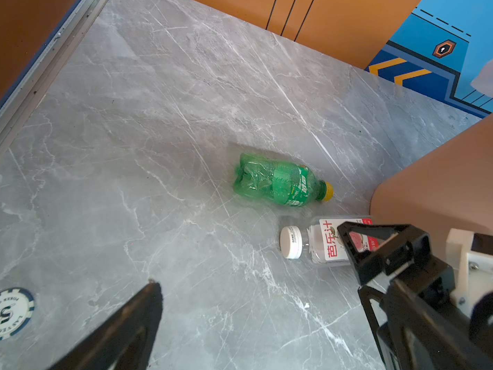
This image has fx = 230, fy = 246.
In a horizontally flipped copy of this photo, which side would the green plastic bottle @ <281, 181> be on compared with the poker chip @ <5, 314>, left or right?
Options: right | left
left
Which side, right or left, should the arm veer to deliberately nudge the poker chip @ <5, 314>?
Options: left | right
left
